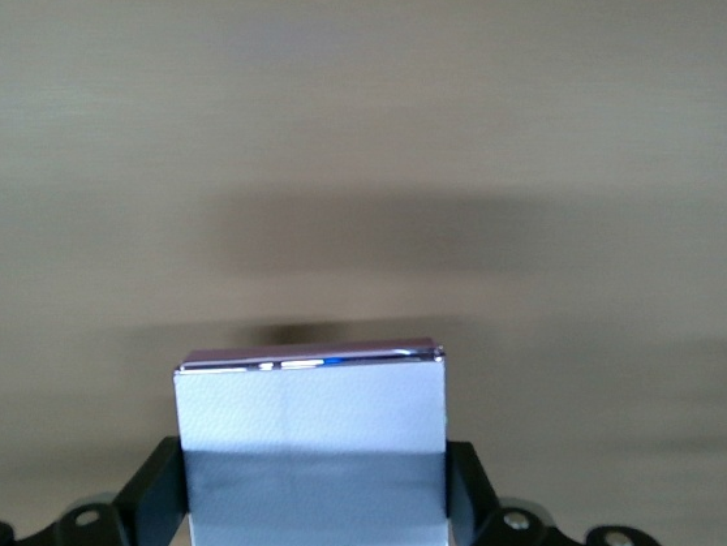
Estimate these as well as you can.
- Does the camera see the spot at pixel column 412, row 332 from a shorter distance than the phone near column 310, row 461?
A. No
B. Yes
- A.
- What distance separates the spot at pixel column 42, row 246 from the phone near column 310, row 461?
A. 0.363 metres
B. 0.631 metres
C. 0.209 metres
D. 0.120 metres
- D.
- Find the distance between the spot at pixel column 725, row 46 and the spot at pixel column 412, row 332.
A. 0.625 metres
B. 1.241 metres
C. 0.158 metres
D. 0.315 metres
- C.
- please estimate depth for the spot at pixel column 46, row 362
A. 0.180 metres
B. 0.317 metres
C. 0.559 metres
- A.
